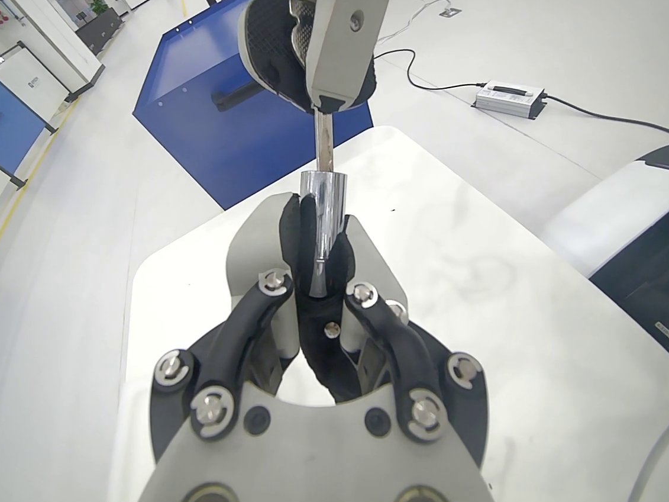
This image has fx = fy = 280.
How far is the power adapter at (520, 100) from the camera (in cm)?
117.9
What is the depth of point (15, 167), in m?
3.257
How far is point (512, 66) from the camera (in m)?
1.468
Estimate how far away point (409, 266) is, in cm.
37.0
